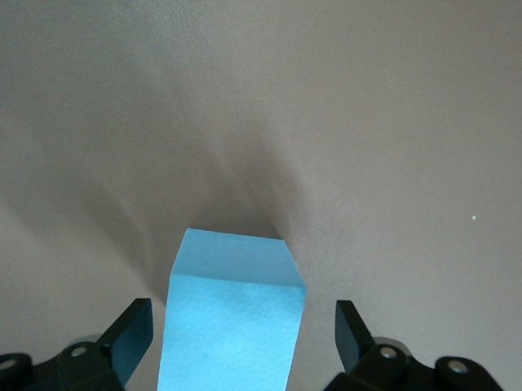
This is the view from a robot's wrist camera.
In gripper coordinates, how is the light blue block offset from the fingertips? 0.0 inches to the left, then 1.0 inches up, then 1.2 inches back
